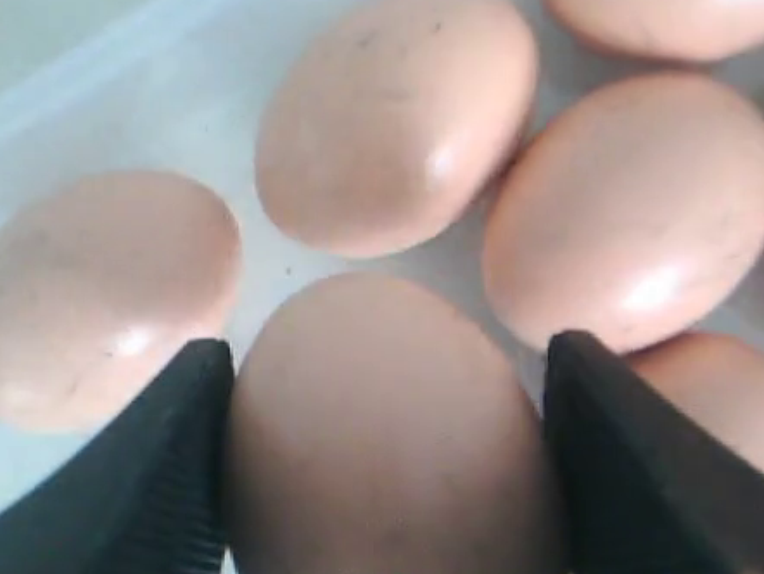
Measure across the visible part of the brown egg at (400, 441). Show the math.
Physical size: about 3.7 cm
Opposite edges: (227, 441), (541, 441)
Size in the image = 541 - 227 = 314 px
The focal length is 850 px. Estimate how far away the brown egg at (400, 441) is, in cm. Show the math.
Depth = focal length * physical size / size in the image = 850 * 3.7 / 314 = 10.0 cm
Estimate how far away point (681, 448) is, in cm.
8.5
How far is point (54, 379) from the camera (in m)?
0.144
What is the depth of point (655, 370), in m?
0.145
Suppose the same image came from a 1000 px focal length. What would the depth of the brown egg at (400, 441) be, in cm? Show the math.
Depth = focal length * physical size / size in the image = 1000 * 3.7 / 314 = 11.8 cm
